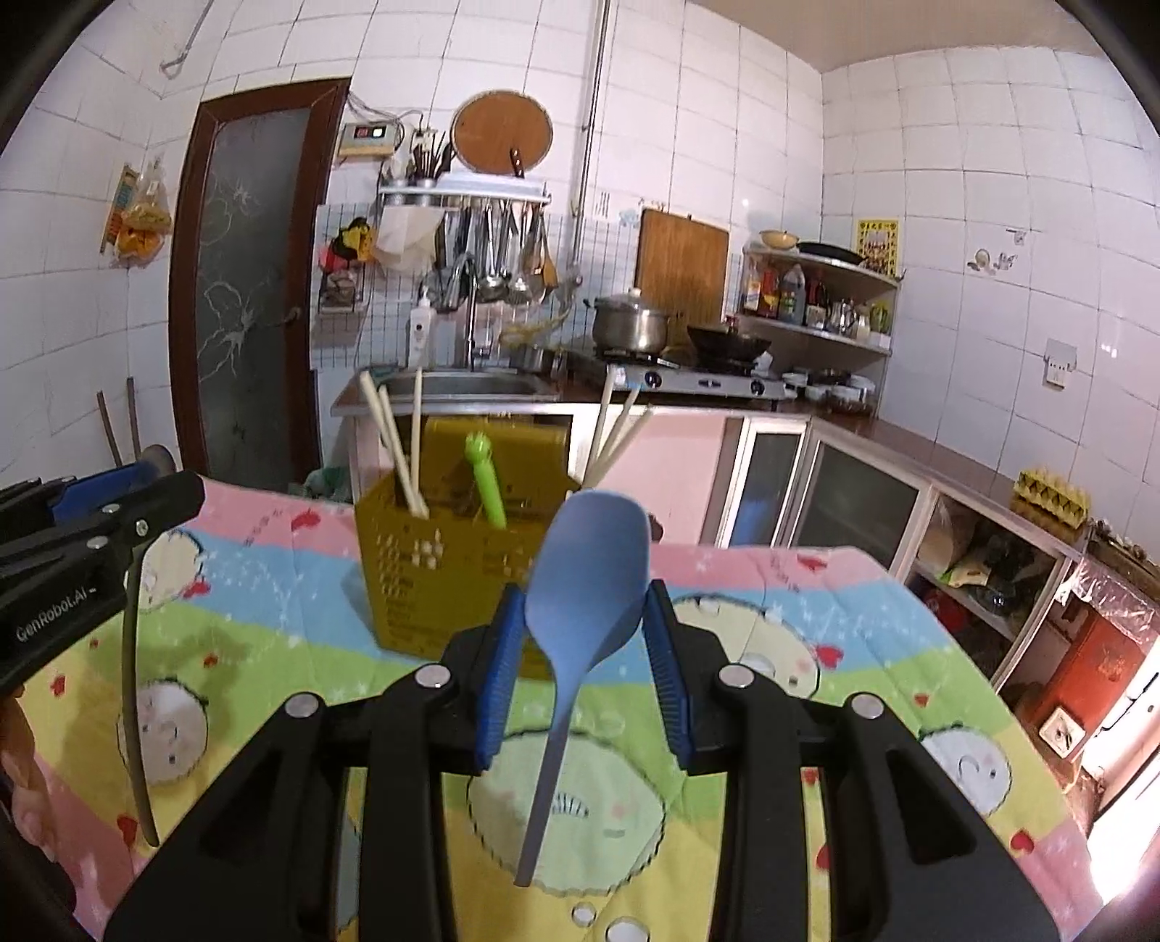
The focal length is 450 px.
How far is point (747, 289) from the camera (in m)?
1.815
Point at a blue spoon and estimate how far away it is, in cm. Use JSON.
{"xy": [589, 570], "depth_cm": 12.1}
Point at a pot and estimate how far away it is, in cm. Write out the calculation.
Location: (630, 325)
Endpoints: (595, 317), (668, 322)
Size in the image = sqrt((668 - 595)^2 + (322 - 317)^2) = 73 px
Physical size: about 23.1 cm
Depth = focal length * physical size / size in the image = 450 * 23.1 / 73 = 142.4 cm
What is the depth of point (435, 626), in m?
0.294
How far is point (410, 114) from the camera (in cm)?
110.1
